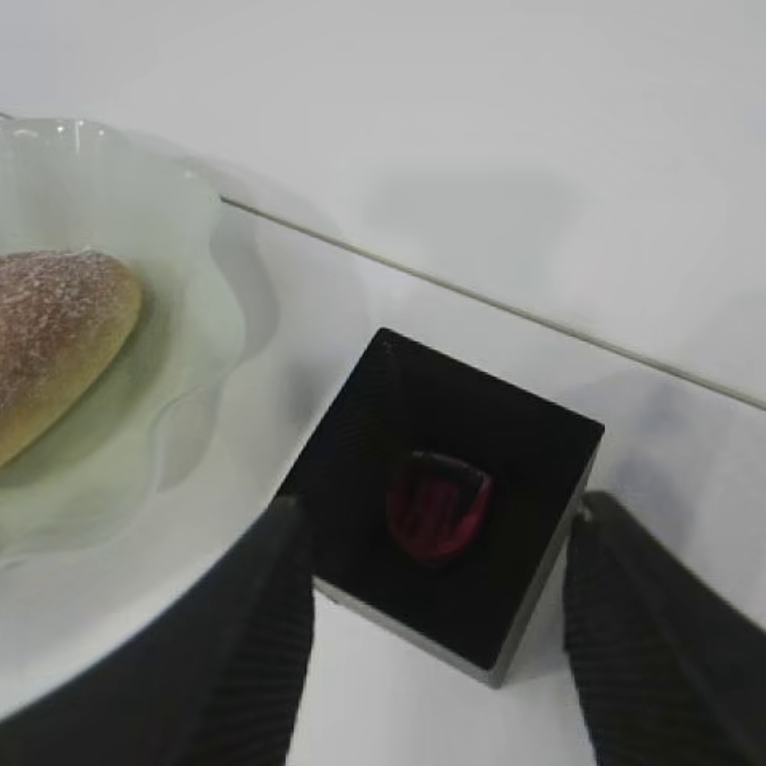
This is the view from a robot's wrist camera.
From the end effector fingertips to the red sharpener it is 0.180 metres.
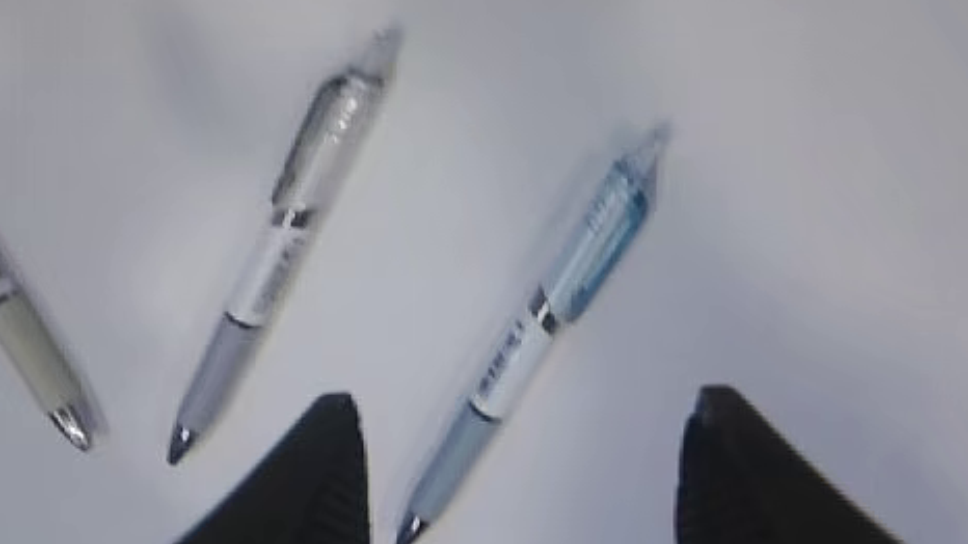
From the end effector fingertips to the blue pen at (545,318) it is 0.165 metres.
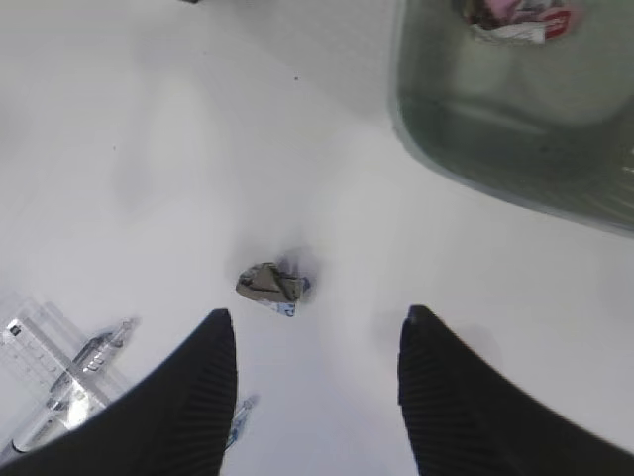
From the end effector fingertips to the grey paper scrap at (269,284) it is 0.134 metres.
